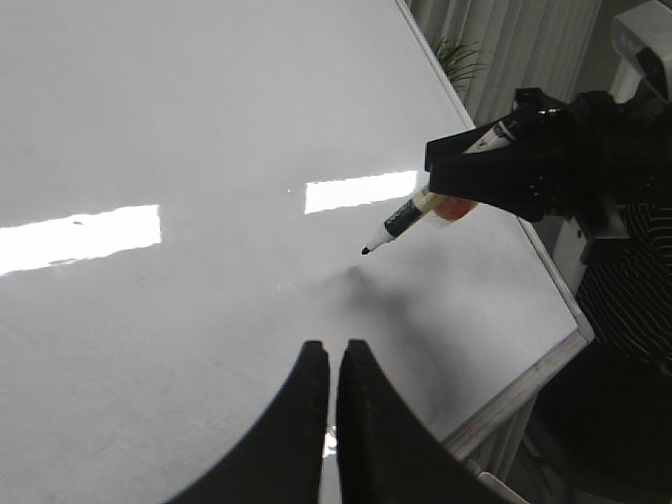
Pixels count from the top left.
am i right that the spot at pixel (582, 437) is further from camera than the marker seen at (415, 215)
yep
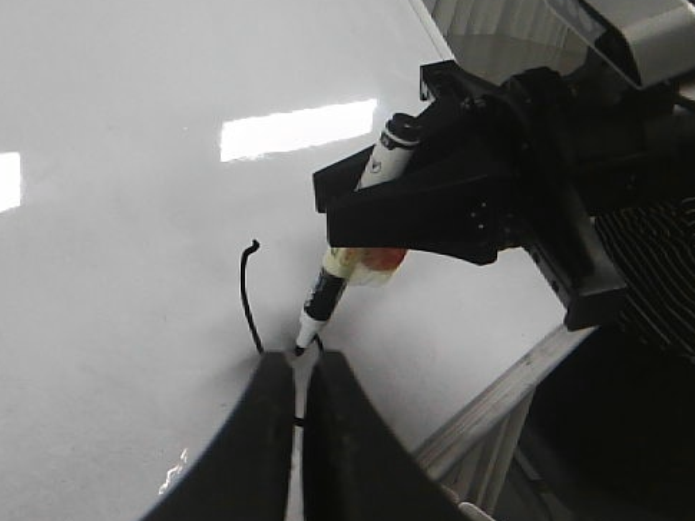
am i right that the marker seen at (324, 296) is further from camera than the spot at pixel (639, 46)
yep
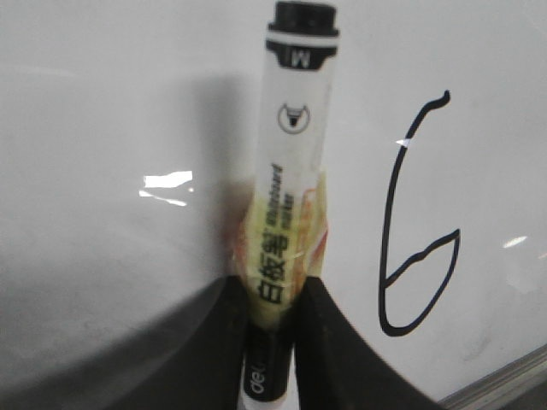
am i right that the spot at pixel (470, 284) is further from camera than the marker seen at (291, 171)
yep
